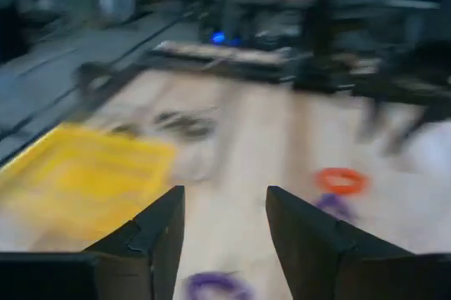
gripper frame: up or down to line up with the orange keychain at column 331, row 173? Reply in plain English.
In gripper coordinates, the vertical direction toward the orange keychain at column 331, row 173 is down.
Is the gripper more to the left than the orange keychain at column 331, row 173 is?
yes
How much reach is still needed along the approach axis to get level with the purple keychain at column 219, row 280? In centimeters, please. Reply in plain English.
Projected onto the approach axis, the distance from the fingertips to the purple keychain at column 219, row 280 comes to 9.0 centimeters.
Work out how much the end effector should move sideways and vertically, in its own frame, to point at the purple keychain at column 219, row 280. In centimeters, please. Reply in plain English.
The in-plane displacement from the gripper axis to the purple keychain at column 219, row 280 amounts to 0.4 centimeters to the right and 13.4 centimeters down.
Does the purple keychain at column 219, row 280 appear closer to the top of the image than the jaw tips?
No.
